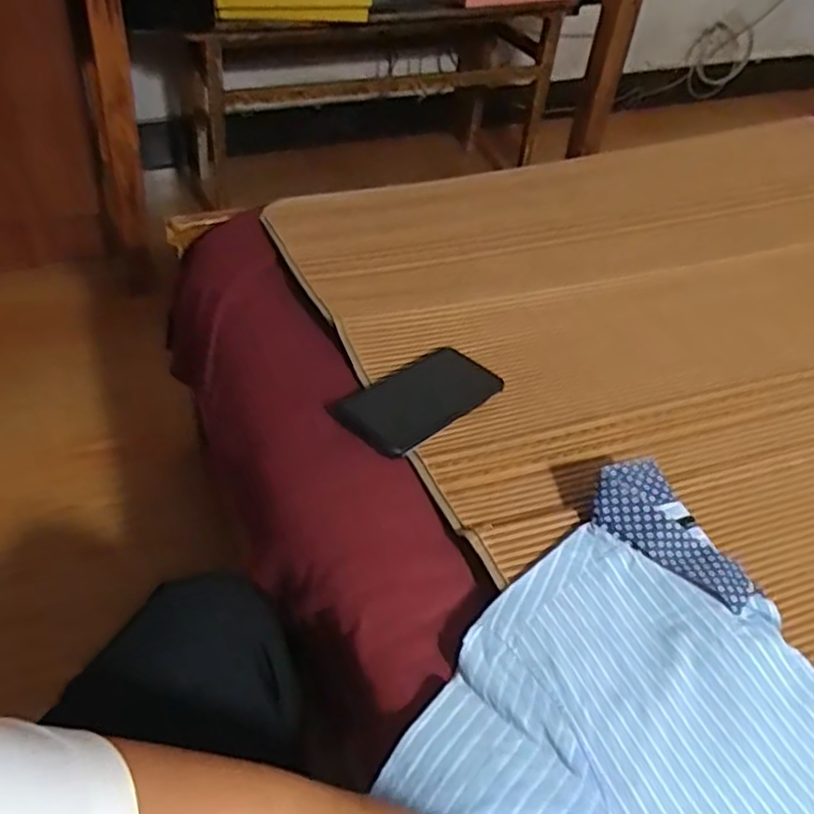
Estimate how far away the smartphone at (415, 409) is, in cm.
67.6
